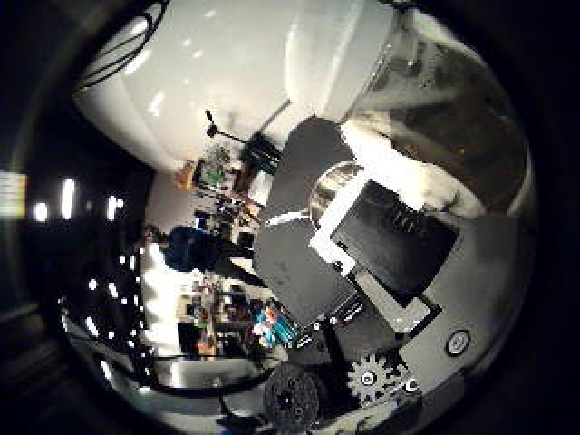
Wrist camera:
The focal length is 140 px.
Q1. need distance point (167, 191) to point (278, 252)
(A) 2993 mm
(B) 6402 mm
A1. B

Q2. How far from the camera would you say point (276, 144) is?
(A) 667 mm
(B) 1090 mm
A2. B

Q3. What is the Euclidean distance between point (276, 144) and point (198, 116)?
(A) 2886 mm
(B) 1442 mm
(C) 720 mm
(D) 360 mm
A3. C

